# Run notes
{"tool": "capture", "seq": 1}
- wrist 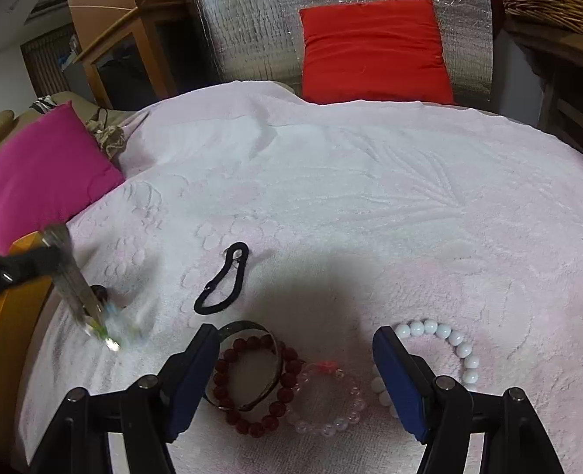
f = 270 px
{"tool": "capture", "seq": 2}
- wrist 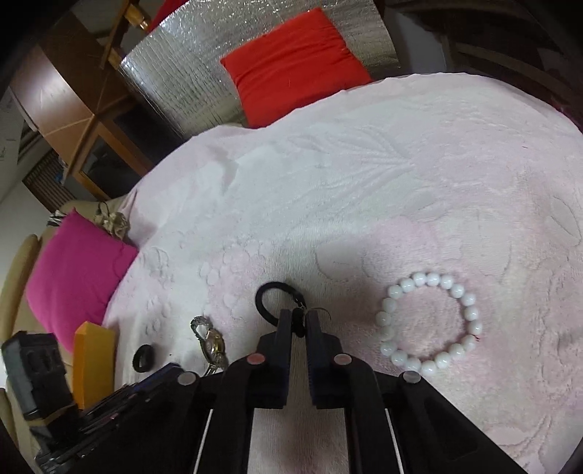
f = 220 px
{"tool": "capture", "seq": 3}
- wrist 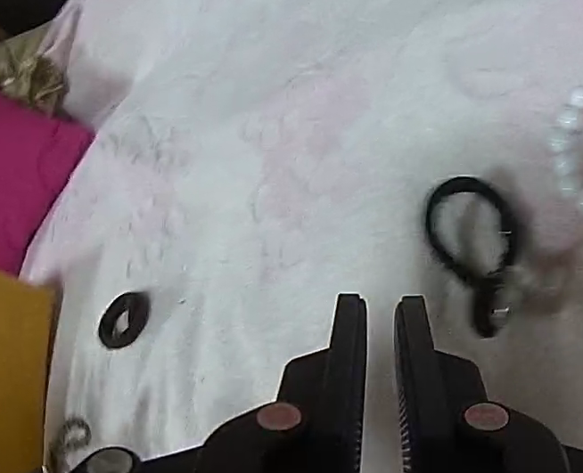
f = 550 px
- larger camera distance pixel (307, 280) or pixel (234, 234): pixel (234, 234)
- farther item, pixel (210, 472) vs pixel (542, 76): pixel (542, 76)
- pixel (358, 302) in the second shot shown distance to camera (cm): 14.5
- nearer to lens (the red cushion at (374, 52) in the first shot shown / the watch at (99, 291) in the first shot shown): watch
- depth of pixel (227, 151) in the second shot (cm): 44.2
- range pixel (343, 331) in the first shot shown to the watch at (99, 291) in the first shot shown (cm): 25.7
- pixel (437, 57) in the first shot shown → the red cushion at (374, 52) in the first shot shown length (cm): 17.2
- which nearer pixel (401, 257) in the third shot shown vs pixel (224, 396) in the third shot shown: pixel (401, 257) in the third shot shown
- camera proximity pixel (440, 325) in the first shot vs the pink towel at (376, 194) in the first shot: pixel (440, 325) in the first shot
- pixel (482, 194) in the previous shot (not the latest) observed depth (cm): 13.3
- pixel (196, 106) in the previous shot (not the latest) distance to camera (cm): 73.1
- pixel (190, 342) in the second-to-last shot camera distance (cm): 21.1
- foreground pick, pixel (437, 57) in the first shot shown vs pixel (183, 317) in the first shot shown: pixel (183, 317) in the first shot shown
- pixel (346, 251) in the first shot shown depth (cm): 20.3
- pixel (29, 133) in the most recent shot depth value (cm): 64.6
